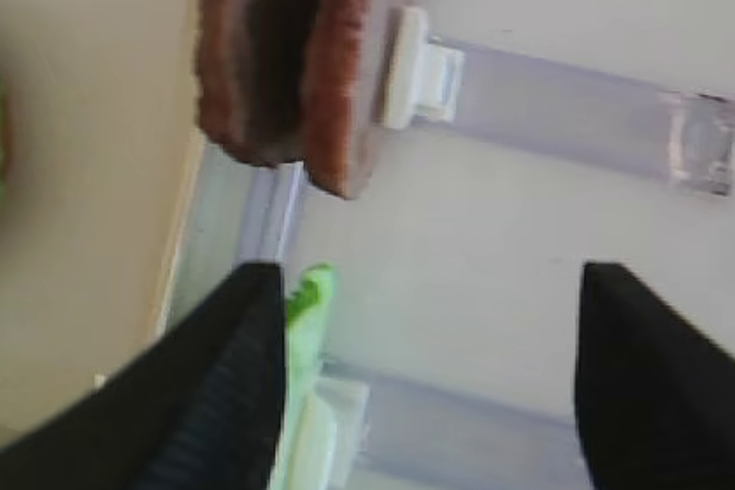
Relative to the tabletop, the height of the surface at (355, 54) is 0.10 m.
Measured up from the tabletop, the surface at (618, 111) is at 0.00 m.
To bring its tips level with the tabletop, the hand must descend 0.20 m.
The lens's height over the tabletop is 0.32 m.
